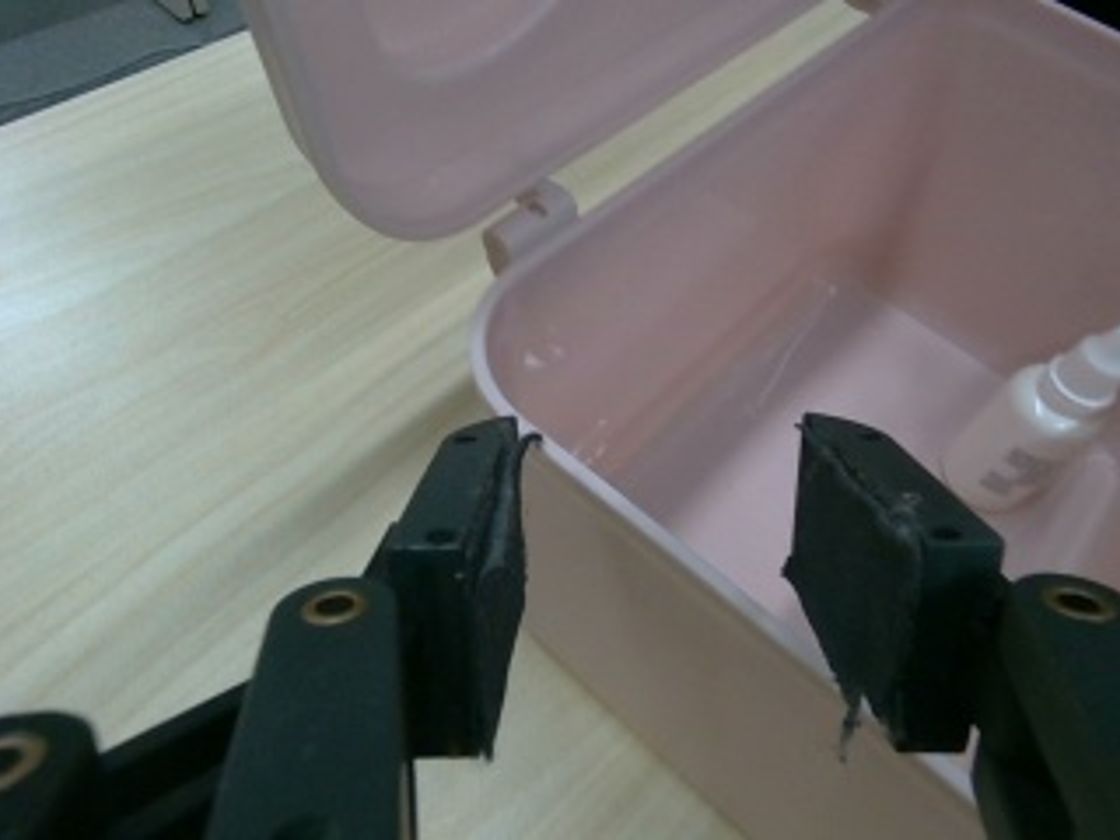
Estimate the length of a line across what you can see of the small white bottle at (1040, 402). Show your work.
Physical size: about 2.8 cm
Edge pixels: (1015, 379), (1084, 443)
Apparent size = sqrt((1084 - 1015)^2 + (443 - 379)^2) = 94 px
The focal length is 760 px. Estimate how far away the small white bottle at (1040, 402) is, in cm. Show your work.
Depth = focal length * physical size / apparent size = 760 * 2.8 / 94 = 22.6 cm
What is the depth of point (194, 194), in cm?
32.6
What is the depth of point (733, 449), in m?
0.28
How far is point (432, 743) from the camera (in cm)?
7.3
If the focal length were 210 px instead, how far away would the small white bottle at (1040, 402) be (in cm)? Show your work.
Depth = focal length * physical size / apparent size = 210 * 2.8 / 94 = 6.3 cm
